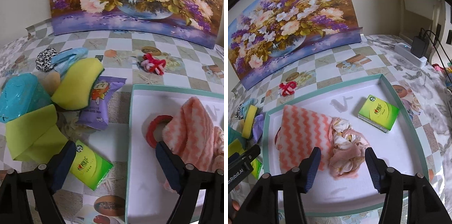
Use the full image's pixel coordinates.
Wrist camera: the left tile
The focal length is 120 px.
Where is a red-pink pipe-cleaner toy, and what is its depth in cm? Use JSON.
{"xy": [152, 64], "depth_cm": 22.3}
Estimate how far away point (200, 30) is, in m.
0.257
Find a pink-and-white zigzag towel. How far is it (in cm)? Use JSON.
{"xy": [193, 125], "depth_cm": 13.2}
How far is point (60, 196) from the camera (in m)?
0.146
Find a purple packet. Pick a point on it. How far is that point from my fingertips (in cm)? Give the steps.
Where the fingertips would meet: at (114, 142), depth ≈ 13.1 cm
Purple packet: at (100, 103), depth ≈ 17.3 cm
Ahead = object depth - fingertip depth = 17.3 - 13.1 = 4.2 cm
Right of the fingertips ≈ -2.1 cm
Down from the fingertips ≈ -4.5 cm
Straight-line distance = √(ahead² + right² + down²) = √(4.2² + (-2.1)² + (-4.5)²) = 6.5 cm
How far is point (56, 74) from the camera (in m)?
0.210
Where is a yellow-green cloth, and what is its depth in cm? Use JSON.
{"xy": [33, 131], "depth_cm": 12.7}
